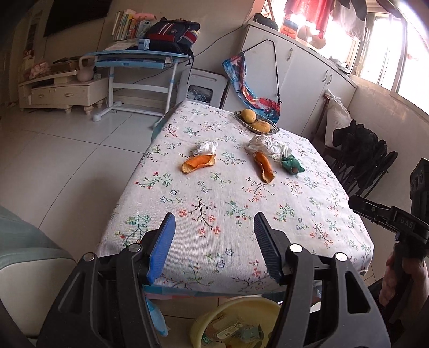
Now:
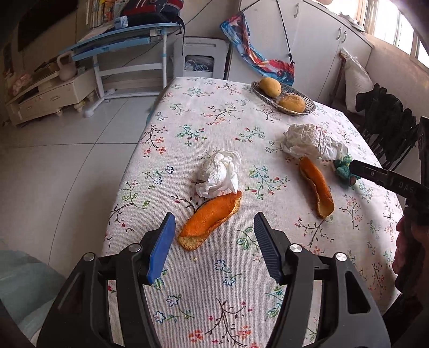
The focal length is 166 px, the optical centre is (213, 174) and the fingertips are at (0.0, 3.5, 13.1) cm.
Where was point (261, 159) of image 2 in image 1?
[230, 150]
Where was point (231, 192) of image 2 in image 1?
[209, 154]
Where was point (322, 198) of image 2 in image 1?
[265, 170]
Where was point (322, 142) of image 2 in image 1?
[269, 143]
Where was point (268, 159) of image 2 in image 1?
[235, 151]
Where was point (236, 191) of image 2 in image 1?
[212, 154]
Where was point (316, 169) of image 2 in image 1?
[264, 157]
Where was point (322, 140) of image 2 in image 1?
[269, 142]
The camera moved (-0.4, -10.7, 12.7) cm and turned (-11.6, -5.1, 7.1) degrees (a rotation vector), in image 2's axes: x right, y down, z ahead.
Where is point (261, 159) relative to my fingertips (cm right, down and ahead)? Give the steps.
Match in image 1: (230, 150)
Lens distortion: small
With the camera's turn undone = (230, 150) rotated by (11.6, 5.1, -7.1) degrees = (241, 111)
Parallax in y = 111 − 159 = -48 px
Pixels from centre = 111 − 174 = -63 px
Depth = (focal length × move down − pixels from centre × move ahead) / parallax = (166 × (-10.7) − (-63) × 12.7) / (-48) = (-1776.2 − (-800.1)) / (-48) = -976.1 / (-48) = 20.3 cm
Right of the camera = (x − centre x) × depth / focal length = (261 − 213) × 20.3 / 166 = 5.9 cm
Down from the camera = (y − centre y) × depth / focal length = (159 − 174) × 20.3 / 166 = -1.8 cm
Offset = (right, down, depth) − fingertips = (5.9, -1.8, 20.3) − (0.0, 3.5, 13.1) = (5.9, -5.3, 7.2) cm
Between the fingers? no
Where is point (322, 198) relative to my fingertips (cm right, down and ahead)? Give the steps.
Match in image 1: (265, 170)
Lens distortion: too large to triangulate
Depth ≈ 15.8 cm
Right of the camera ≈ 12.4 cm
Down from the camera ≈ 2.8 cm
Offset = (right, down, depth) − fingertips = (12.4, 2.8, 15.8) − (0.0, 3.5, 13.1) = (12.4, -0.7, 2.7) cm
Between the fingers? no
